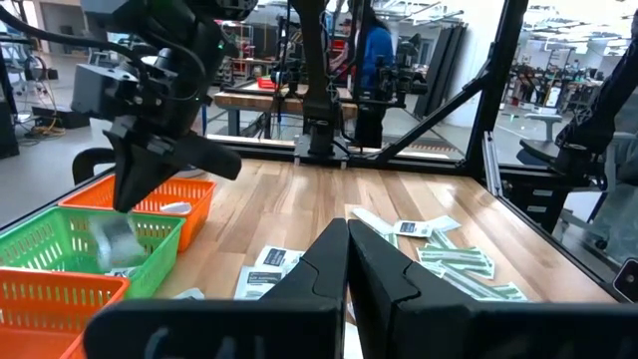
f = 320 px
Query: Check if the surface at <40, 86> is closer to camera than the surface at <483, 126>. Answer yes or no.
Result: No
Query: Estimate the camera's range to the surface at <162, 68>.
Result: ~297 mm
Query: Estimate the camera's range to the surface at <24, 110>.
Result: ~3216 mm
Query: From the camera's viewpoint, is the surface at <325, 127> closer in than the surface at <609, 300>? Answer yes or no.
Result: No
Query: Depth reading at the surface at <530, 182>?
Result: ~772 mm
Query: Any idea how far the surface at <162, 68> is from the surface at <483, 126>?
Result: ~655 mm
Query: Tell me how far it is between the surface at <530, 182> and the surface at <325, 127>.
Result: ~513 mm
